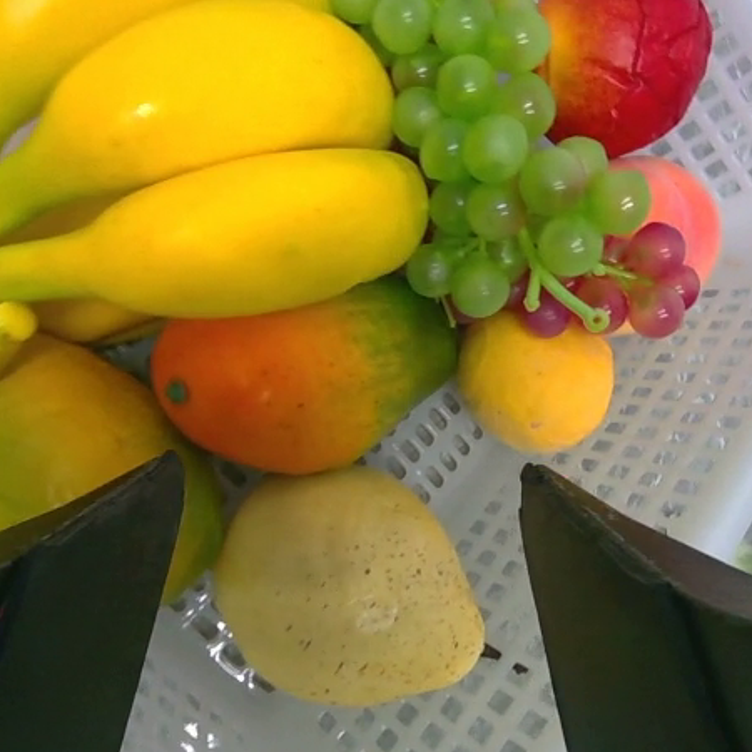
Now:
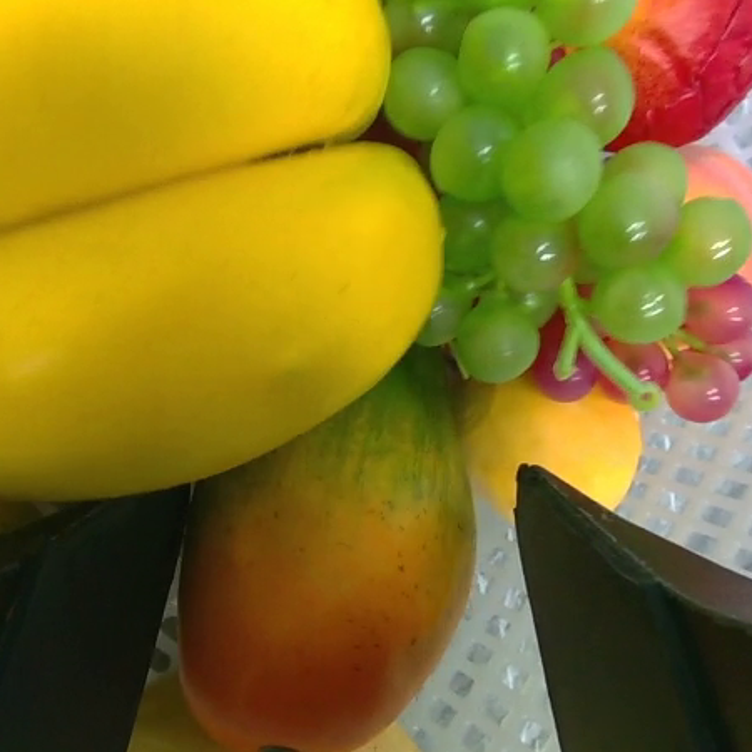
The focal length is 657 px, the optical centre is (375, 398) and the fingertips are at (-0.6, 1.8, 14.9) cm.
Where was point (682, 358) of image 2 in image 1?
[635, 294]
